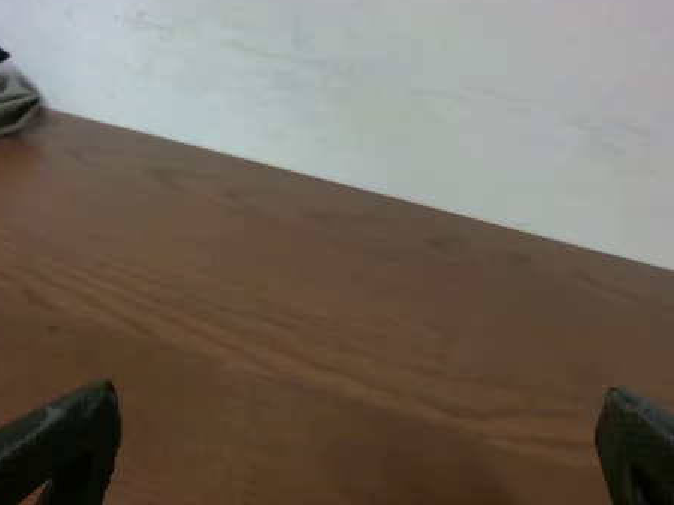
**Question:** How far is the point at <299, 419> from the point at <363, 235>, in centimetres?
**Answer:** The distance is about 25 centimetres.

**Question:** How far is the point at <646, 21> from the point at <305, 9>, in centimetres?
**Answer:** The distance is about 35 centimetres.

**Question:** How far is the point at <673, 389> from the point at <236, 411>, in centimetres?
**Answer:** The distance is about 34 centimetres.

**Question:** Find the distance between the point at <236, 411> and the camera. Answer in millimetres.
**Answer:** The camera is 301 millimetres from the point at <236, 411>.

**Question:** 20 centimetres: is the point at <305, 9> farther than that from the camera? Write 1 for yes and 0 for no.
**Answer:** 1

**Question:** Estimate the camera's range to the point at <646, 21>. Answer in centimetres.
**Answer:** Close to 45 centimetres.

